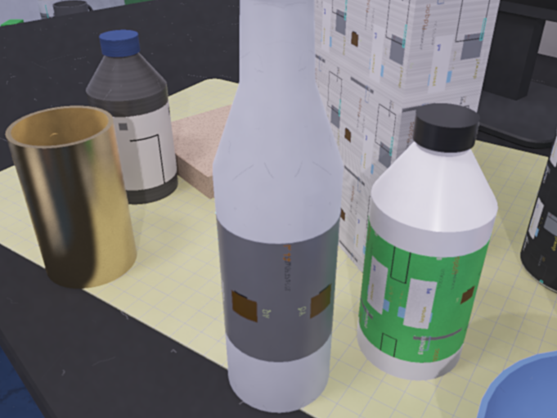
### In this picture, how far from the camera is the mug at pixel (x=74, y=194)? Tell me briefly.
347mm, roughly.

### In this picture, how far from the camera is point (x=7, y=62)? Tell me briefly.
820mm, roughly.

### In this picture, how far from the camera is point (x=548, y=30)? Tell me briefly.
824mm, roughly.

